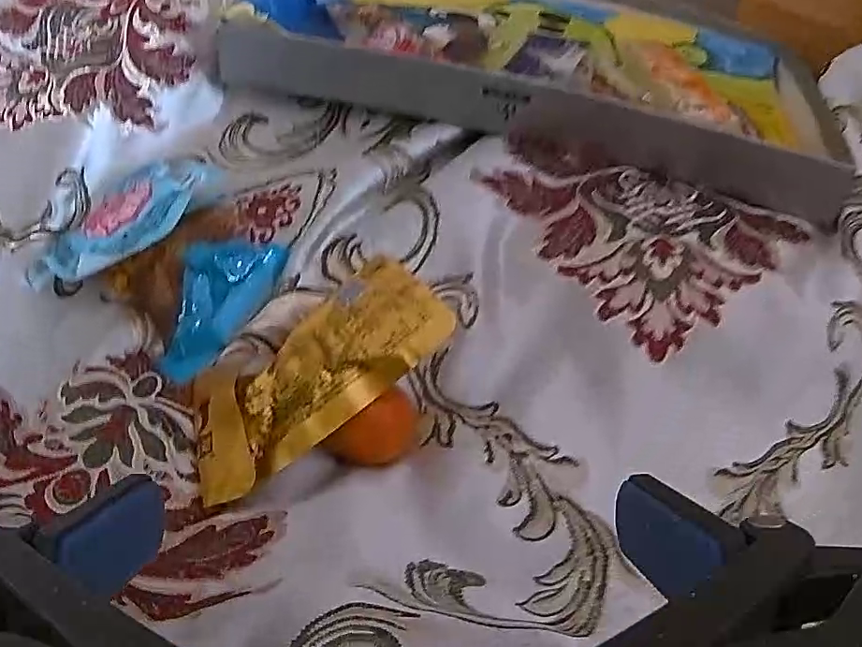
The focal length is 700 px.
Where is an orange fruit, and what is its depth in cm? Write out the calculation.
Position in the image: (384, 433)
Opposite edges: (344, 462), (414, 409)
Size in pixels = √((414 − 344)² + (462 − 409)²) = 88 px
Physical size ≈ 3.1 cm
Distance from the camera = focal length × physical size ÷ size in pixels = 700 × 3.1 ÷ 88 = 24.7 cm
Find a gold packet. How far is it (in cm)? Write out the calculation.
Position in the image: (384, 323)
Opposite edges: (197, 453), (431, 290)
Size in pixels = √((431 − 197)² + (453 − 290)²) = 285 px
Physical size ≈ 9.8 cm
Distance from the camera = focal length × physical size ÷ size in pixels = 700 × 9.8 ÷ 285 = 24.1 cm
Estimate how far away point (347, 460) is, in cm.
24.1
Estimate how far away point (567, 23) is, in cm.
48.8
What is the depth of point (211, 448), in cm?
23.0
